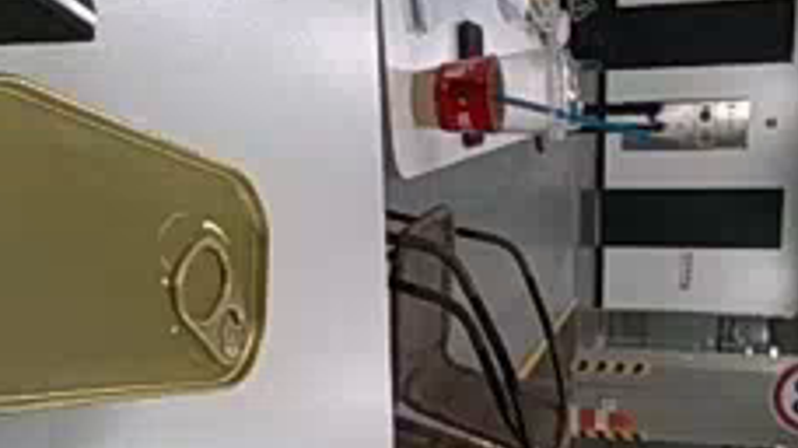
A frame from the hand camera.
Prompt: How far is the can at column 50, row 246 from me, looking through this camera?
(A) 0.14 meters
(B) 0.09 meters
Response: A

Prompt: How far would I have to move to get from the red cup at column 467, row 78 to the can at column 50, row 246 in a straight line?
(A) 0.98 meters
(B) 0.66 meters
Response: B

Prompt: check: width of the red cup at column 467, row 78 < 0.12 meters?
(A) Yes
(B) No
Response: A

